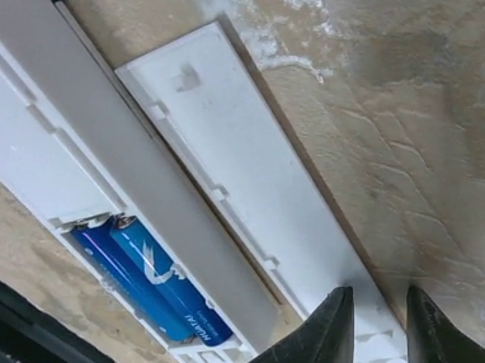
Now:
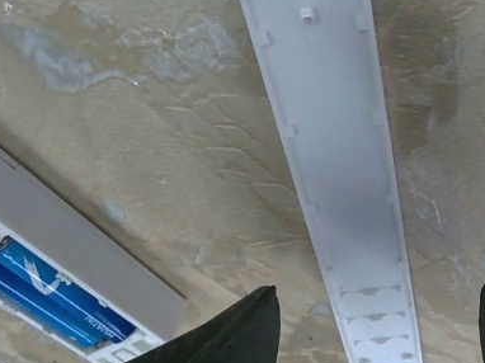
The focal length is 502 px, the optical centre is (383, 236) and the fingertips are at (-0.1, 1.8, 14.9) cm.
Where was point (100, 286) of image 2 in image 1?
[211, 287]
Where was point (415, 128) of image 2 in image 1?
out of view
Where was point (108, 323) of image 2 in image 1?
[208, 324]
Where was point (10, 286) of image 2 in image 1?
[118, 266]
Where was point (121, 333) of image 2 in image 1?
[218, 337]
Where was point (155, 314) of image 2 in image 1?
[253, 321]
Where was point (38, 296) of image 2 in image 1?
[145, 284]
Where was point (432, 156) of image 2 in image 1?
out of view
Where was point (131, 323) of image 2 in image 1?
[230, 328]
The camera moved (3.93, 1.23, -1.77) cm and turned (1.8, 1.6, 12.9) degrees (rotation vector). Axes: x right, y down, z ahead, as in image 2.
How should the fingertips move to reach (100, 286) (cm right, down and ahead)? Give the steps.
In image 1: (211, 287)
Lens distortion: small
With the camera's turn undone = (211, 287) rotated by (-1.8, -1.6, -12.9) degrees = (212, 343)
Parallax in x = 212 - 100 = 112 px
Pixels from centre = 212 - 383 = -171 px
Depth = (focal length * move right - pixels from centre * move ahead) / parallax = (502 * 3.93 - (-171) * (-1.77)) / 112 = (1972.86 - 302.67) / 112 = 1670.19 / 112 = 14.9 cm
Right of the camera = (x - centre x) * depth / focal length = (100 - 383) * 14.9 / 502 = -8.4 cm
Down from the camera = (y - centre y) * depth / focal length = (286 - 236) * 14.9 / 502 = 1.5 cm
Offset = (right, down, depth) - fingertips = (-8.4, 1.5, 14.9) - (-0.1, 1.8, 14.9) = (-8.3, -0.3, 0.0) cm
Between the fingers? no
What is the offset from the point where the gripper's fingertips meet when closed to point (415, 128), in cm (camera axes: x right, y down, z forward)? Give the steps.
In image 1: out of view, so can't triangulate
Depth by eye ≈ 13.6 cm
Right of the camera = (x - centre x) * depth / focal length = (415 - 383) * 13.6 / 502 = 0.9 cm
Down from the camera = (y - centre y) * depth / focal length = (128 - 236) * 13.6 / 502 = -2.9 cm
Offset = (right, down, depth) - fingertips = (0.9, -2.9, 13.6) - (-0.1, 1.8, 14.9) = (1.0, -4.7, -1.3) cm
Between the fingers? no
